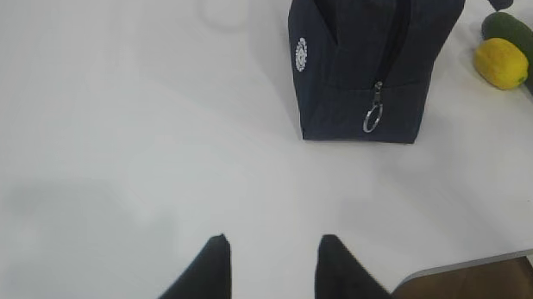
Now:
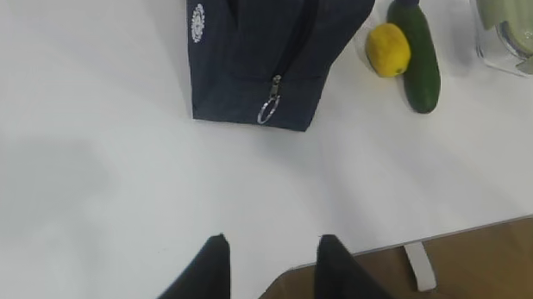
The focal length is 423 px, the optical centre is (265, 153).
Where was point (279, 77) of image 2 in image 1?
[380, 83]
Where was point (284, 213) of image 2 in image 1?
[399, 221]
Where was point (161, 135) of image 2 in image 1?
[275, 155]
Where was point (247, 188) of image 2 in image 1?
[359, 198]
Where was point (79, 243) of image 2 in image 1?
hidden
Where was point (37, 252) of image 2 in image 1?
[175, 254]
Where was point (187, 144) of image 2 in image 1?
[299, 161]
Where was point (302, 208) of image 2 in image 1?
[419, 217]
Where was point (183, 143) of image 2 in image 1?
[295, 161]
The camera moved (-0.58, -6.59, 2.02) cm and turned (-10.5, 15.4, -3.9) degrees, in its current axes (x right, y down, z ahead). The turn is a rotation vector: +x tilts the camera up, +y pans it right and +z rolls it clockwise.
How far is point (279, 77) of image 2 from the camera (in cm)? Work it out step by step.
Same point in image 1: (380, 83)
Lens distortion: small
With the camera's turn undone = (380, 83) rotated by (10.5, -15.4, 3.9) degrees = (273, 8)
Shift in y = 8 - 77 = -69 px
Pixels from centre = 8 - 153 = -145 px
Depth = (focal length * move down - pixels from centre * move ahead) / shift = (423 * (-6.59) - (-145) * 2.02) / (-69) = (-2787.57 - (-292.9)) / (-69) = -2494.67 / (-69) = 36.2 cm
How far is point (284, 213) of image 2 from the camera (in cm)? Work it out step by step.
Same point in image 1: (399, 221)
Lens distortion: small
With the camera's turn undone = (399, 221) rotated by (10.5, -15.4, 3.9) degrees = (278, 146)
Shift in y = 146 - 213 = -67 px
Pixels from centre = 146 - 153 = -7 px
Depth = (focal length * move down - pixels from centre * move ahead) / shift = (423 * (-6.59) - (-7) * 2.02) / (-67) = (-2787.57 - (-14.14)) / (-67) = -2773.43 / (-67) = 41.4 cm
